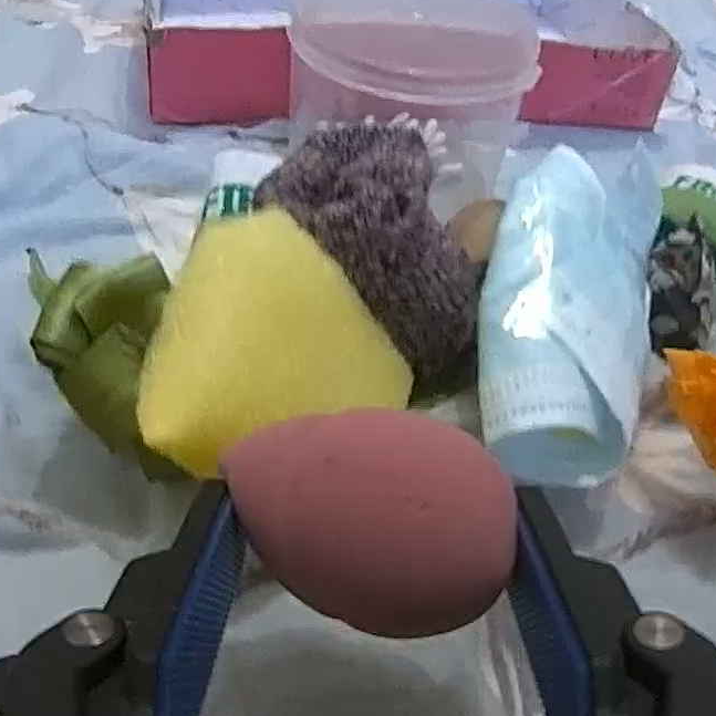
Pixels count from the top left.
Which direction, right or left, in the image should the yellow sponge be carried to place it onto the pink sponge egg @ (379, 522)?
right
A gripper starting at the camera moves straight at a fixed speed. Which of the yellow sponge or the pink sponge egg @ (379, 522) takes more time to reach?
the yellow sponge
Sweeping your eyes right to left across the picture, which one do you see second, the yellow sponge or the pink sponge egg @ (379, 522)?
the yellow sponge
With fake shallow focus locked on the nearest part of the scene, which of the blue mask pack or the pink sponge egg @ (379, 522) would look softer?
the blue mask pack
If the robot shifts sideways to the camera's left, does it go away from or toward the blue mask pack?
away from
